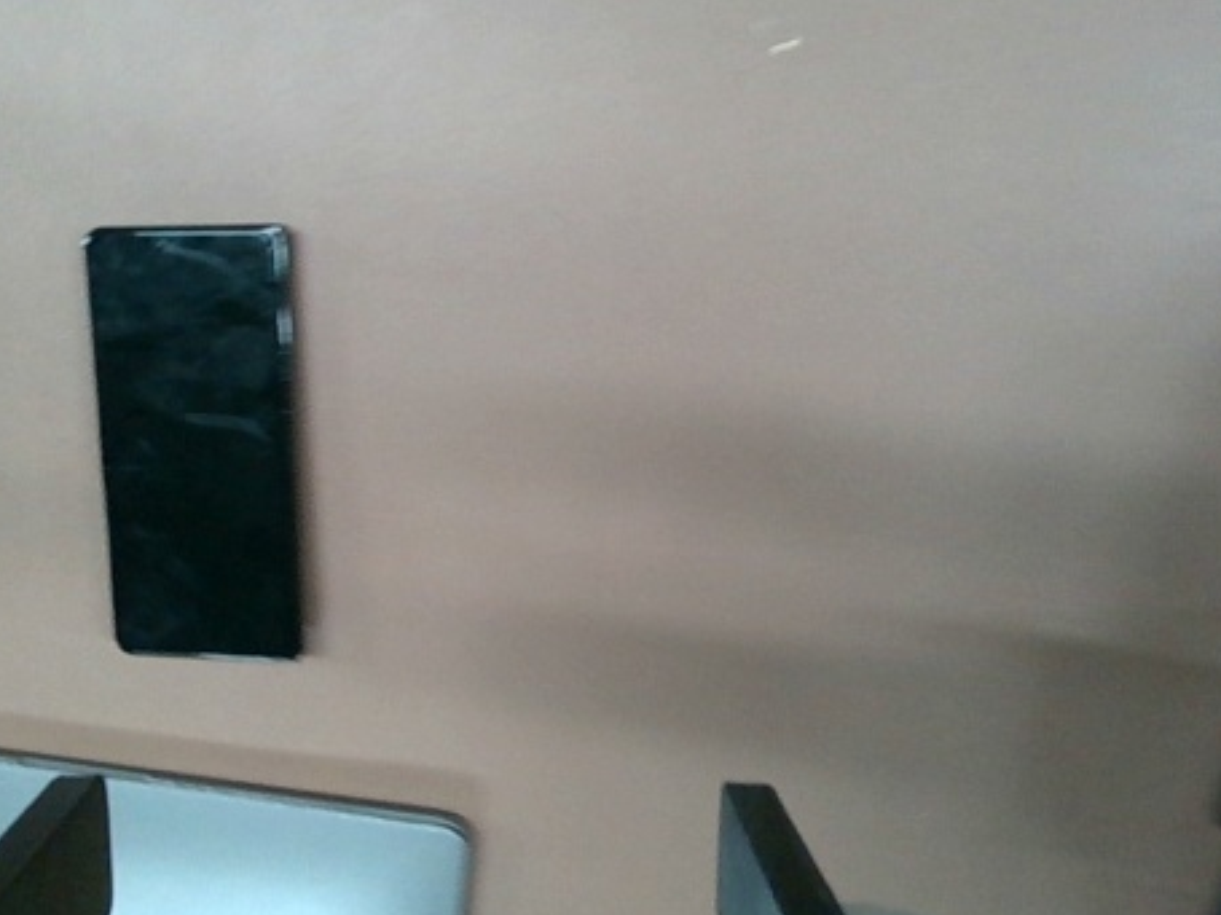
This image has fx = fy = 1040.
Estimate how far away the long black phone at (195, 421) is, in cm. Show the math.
Actual size ≈ 16.0 cm
Opposite edges: (186, 228), (206, 654)
Size in pixels = sqrt((206 - 186)^2 + (654 - 228)^2) = 426 px
Depth = focal length * actual size / size in pixels = 1040 * 16.0 / 426 = 39.1 cm
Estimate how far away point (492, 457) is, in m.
0.372
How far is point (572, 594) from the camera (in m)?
0.381
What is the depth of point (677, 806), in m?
0.395
